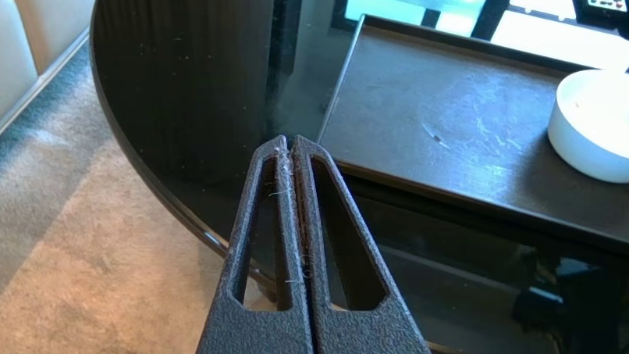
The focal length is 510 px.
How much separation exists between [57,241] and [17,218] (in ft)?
0.325

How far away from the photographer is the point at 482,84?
0.578 m

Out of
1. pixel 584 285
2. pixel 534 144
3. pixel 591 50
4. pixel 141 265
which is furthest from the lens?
pixel 141 265

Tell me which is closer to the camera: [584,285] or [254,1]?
[584,285]

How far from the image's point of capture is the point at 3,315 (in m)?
0.772

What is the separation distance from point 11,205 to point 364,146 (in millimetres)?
751

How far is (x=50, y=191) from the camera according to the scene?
940 millimetres

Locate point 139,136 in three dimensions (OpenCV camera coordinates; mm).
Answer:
(-163, -37, 457)

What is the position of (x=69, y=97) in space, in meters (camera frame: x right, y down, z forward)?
(-0.565, -0.183, 1.111)

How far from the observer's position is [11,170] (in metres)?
0.958

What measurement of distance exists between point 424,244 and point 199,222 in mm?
186

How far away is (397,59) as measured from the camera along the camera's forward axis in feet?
1.932

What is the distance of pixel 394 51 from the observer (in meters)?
0.599

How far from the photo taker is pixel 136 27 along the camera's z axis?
56.6cm

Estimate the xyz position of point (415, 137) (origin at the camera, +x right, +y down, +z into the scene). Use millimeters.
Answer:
(96, -38, 514)

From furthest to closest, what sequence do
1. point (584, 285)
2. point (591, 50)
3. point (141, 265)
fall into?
point (141, 265), point (591, 50), point (584, 285)

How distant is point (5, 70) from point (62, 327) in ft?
1.489

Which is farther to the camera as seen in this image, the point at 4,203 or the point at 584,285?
the point at 4,203

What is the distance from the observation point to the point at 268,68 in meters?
0.554

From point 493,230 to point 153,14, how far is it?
435 mm

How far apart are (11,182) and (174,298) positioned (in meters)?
0.426

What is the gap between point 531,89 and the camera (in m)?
0.583
